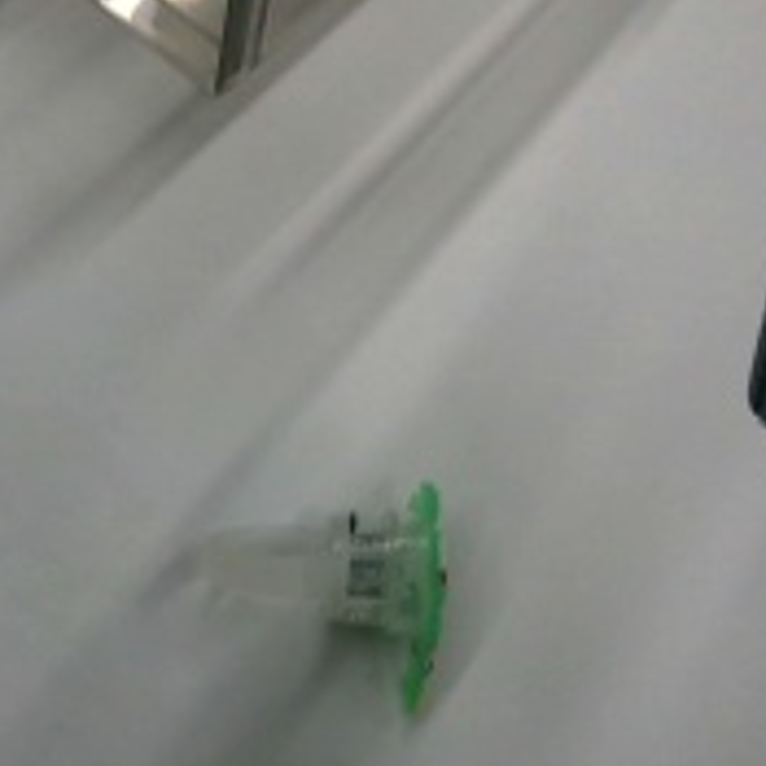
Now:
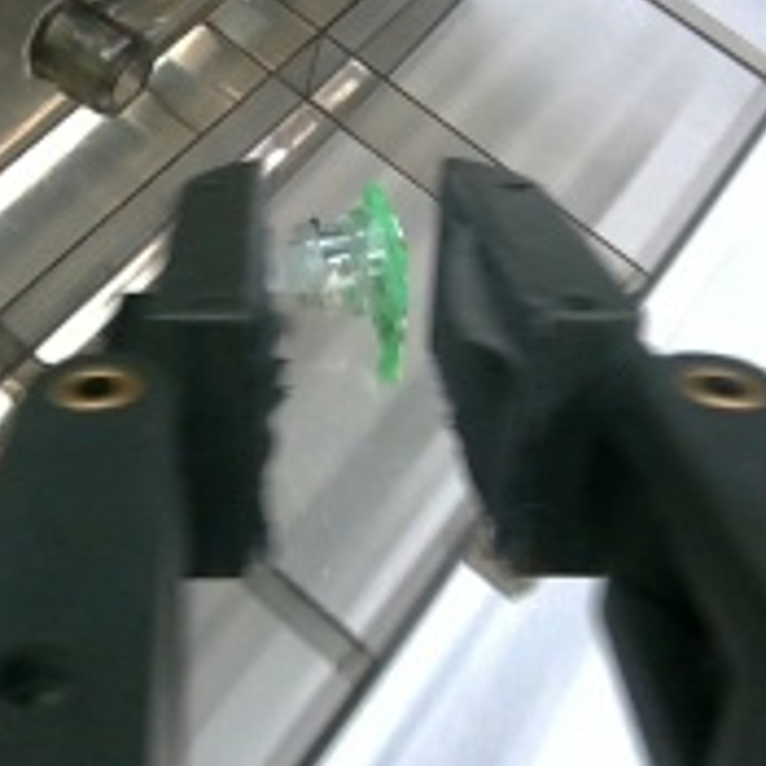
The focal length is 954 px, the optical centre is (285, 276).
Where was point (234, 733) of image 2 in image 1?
out of view
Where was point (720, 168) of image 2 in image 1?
out of view
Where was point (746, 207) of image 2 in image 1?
out of view
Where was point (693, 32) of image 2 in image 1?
out of view
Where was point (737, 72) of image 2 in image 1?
out of view
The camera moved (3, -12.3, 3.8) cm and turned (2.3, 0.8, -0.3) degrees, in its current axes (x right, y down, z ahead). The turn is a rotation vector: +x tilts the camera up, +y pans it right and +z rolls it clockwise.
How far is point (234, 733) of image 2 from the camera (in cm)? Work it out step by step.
Same point in image 1: out of view, so can't triangulate
Estimated depth ≈ 15.4 cm
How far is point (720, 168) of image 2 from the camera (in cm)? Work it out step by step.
Same point in image 1: out of view, so can't triangulate
Estimated depth ≈ 22.1 cm
